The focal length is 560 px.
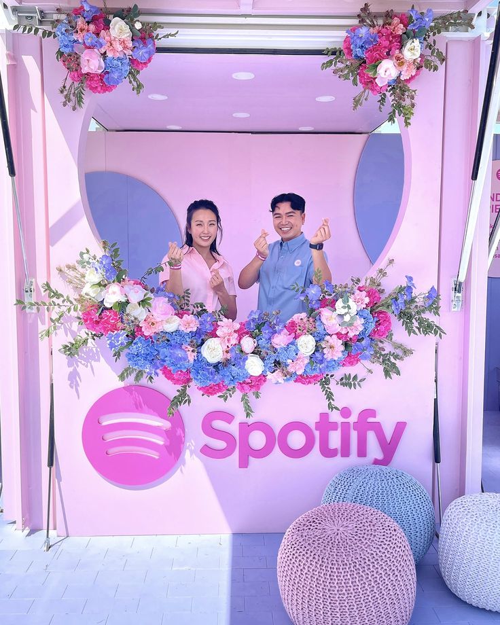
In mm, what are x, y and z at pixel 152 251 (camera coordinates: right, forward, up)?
(-966, 5508, 602)

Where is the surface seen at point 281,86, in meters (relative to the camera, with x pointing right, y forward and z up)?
(0.22, 3.84, 1.56)

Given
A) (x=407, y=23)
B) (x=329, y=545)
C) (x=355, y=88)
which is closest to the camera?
(x=329, y=545)

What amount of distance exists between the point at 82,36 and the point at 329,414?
2229mm

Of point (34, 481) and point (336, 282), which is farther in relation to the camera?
point (336, 282)

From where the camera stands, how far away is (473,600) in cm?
238

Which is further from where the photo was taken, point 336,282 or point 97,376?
point 336,282

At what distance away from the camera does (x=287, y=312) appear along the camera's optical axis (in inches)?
151

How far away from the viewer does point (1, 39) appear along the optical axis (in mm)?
2764

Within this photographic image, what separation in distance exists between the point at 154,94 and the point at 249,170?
1.50 metres

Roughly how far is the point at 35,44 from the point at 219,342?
176 cm

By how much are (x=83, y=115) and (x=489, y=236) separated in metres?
2.27

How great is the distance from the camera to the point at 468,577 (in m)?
2.35

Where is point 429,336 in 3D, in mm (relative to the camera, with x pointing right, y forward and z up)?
(973, 3012, -131)

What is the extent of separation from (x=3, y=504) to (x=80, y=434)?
2.49 feet

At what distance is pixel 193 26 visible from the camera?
2.75 meters

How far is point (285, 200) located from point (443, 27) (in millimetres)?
1890

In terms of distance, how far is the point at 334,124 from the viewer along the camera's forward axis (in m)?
5.29

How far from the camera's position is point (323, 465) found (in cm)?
304

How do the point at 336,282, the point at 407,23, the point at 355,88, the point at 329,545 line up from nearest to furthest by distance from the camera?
the point at 329,545 → the point at 407,23 → the point at 355,88 → the point at 336,282

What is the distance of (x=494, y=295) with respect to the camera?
5578 millimetres

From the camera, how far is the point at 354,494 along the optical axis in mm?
2648

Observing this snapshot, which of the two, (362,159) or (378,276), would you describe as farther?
(362,159)
